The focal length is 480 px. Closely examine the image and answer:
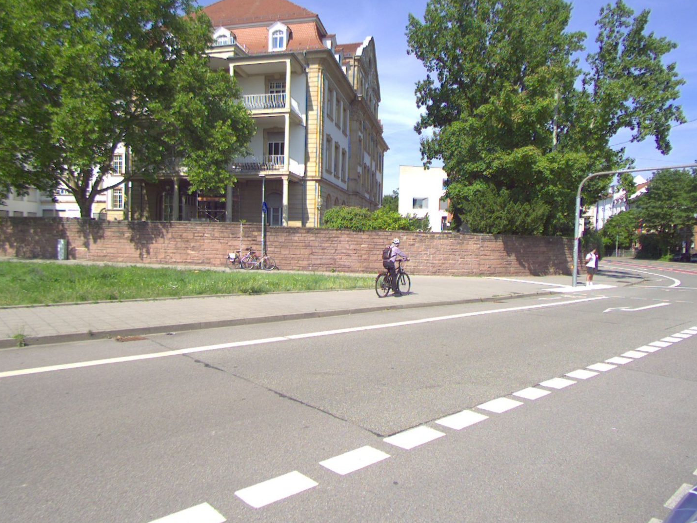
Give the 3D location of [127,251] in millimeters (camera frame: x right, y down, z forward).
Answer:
(-12067, -499, 25672)

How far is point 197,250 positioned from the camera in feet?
81.9

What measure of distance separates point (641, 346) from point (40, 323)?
1023 cm

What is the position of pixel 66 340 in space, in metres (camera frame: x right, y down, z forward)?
(-4.52, 1.22, 7.49)

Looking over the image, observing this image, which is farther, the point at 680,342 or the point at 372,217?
the point at 372,217

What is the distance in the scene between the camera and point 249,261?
24.0 meters

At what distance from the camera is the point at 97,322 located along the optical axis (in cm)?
843

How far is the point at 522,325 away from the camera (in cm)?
1052

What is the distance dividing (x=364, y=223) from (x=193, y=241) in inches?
354

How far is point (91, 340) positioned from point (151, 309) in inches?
94.1

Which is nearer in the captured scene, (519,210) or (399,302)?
(399,302)

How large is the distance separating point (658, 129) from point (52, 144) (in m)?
32.0

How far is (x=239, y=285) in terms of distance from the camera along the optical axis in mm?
13221

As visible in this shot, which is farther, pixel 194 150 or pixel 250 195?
pixel 250 195

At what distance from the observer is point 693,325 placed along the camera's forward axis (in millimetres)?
11055

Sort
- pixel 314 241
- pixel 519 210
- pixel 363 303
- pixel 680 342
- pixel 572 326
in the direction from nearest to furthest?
pixel 680 342, pixel 572 326, pixel 363 303, pixel 314 241, pixel 519 210

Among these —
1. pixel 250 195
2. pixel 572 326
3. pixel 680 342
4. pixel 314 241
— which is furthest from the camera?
pixel 250 195

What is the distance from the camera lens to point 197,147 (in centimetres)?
2589

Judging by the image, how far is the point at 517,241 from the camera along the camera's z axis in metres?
28.4

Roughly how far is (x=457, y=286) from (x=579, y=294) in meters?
4.43

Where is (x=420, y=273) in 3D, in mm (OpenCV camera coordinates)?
(3739, 604, 25863)

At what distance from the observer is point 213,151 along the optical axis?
25075 mm

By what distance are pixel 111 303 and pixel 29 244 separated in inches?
849
